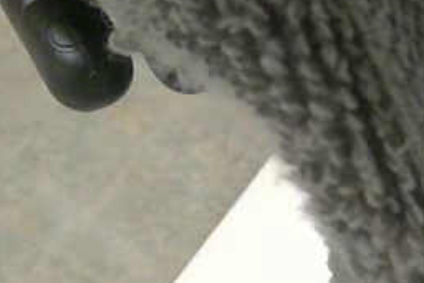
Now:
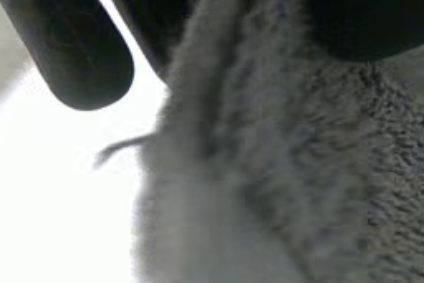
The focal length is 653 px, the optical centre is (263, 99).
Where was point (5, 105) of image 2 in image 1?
[206, 250]
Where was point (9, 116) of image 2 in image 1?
[210, 262]
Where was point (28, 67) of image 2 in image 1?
[226, 210]
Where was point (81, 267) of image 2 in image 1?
out of view
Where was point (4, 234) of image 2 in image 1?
out of view
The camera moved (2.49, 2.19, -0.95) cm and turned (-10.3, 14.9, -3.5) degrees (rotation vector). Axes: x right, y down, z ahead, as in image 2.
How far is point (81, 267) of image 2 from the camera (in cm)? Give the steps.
In image 1: out of view, so can't triangulate
Depth by eye ≈ 40.6 cm
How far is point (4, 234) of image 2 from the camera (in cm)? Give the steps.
In image 1: out of view, so can't triangulate
Depth by eye ≈ 50.6 cm
